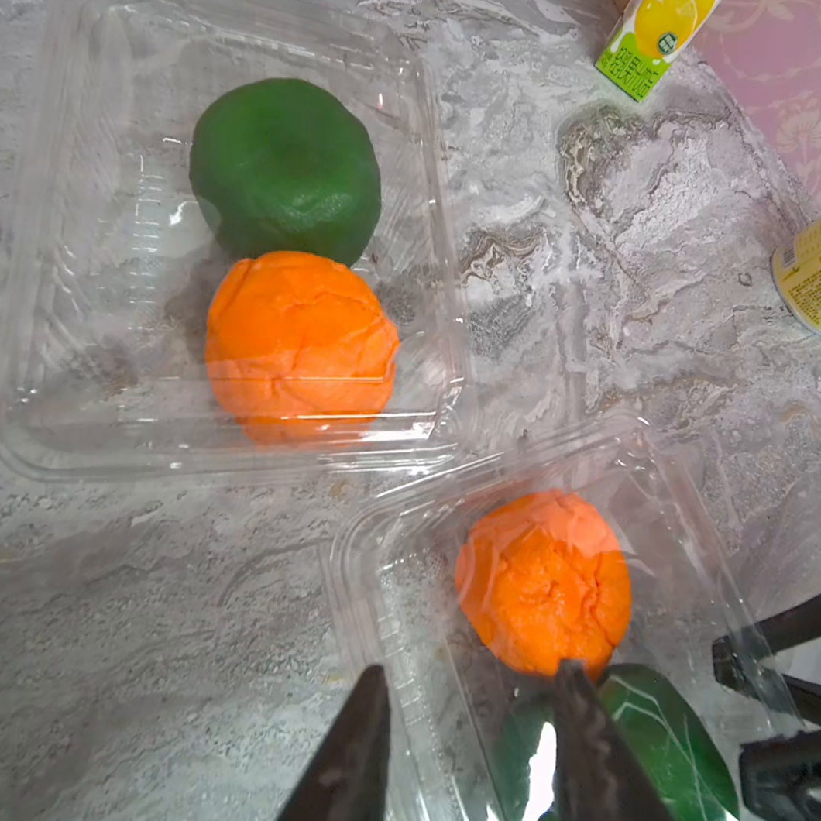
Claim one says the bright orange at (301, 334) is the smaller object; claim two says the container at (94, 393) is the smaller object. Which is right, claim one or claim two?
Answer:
claim one
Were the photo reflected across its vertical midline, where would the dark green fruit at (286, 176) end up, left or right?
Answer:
right
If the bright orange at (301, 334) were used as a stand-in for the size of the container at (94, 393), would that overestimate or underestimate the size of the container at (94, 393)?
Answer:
underestimate
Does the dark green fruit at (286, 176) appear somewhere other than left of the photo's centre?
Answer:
no
